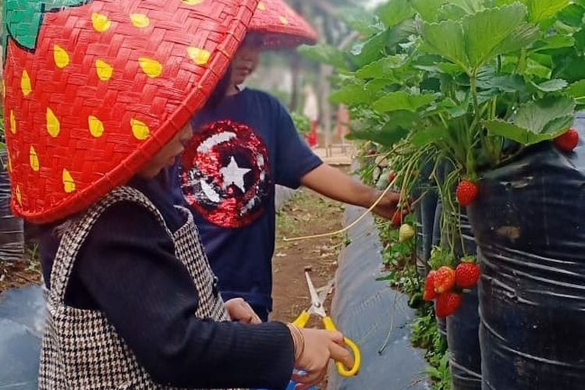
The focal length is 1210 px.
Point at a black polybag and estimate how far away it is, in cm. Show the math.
Pixel: (466, 311)
Edges: (448, 163), (468, 389)
Size in the image = √((468 - 448)² + (389 - 163)²) = 227 px
True size ≈ 38.7 cm
Distance = focal length · true size / size in the image = 1210 · 38.7 / 227 = 206.3 cm
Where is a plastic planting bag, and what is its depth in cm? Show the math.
Pixel: (425, 219)
Edges: (423, 276), (427, 163)
Size in the image = √((427 - 423)² + (276 - 163)²) = 113 px
True size ≈ 24.4 cm
Distance = focal length · true size / size in the image = 1210 · 24.4 / 113 = 261.3 cm
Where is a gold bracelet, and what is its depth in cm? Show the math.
Pixel: (297, 340)
Edges: (293, 324), (299, 356)
Size in the image = √((299 - 293)² + (356 - 324)²) = 33 px
True size ≈ 4.4 cm
Distance = focal length · true size / size in the image = 1210 · 4.4 / 33 = 161.3 cm
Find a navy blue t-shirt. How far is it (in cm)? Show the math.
Pixel: (240, 187)
Edges: (235, 296), (246, 89)
Size in the image = √((246 - 235)² + (296 - 89)²) = 207 px
True size ≈ 38.5 cm
Distance = focal length · true size / size in the image = 1210 · 38.5 / 207 = 225.0 cm
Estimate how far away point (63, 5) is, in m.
1.604
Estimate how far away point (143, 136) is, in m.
1.555
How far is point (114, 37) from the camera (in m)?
1.576
